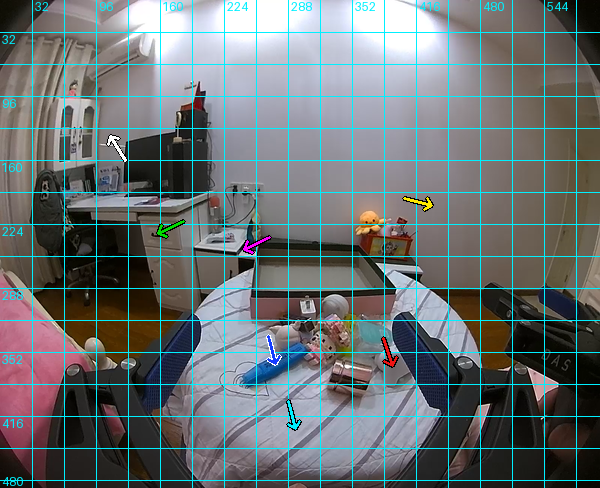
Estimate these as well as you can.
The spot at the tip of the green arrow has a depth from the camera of 46.5 inches.
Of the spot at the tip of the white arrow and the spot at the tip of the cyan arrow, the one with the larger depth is the spot at the tip of the white arrow.
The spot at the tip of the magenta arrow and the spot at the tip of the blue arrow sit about 48.0 inches from each other.
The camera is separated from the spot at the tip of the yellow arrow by 59.5 inches.
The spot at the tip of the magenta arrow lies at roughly 57.6 inches from the camera.
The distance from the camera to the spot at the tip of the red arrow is 10.6 inches.
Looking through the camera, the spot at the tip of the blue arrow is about 11.3 inches away.
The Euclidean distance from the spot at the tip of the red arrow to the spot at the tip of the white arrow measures 100.7 inches.
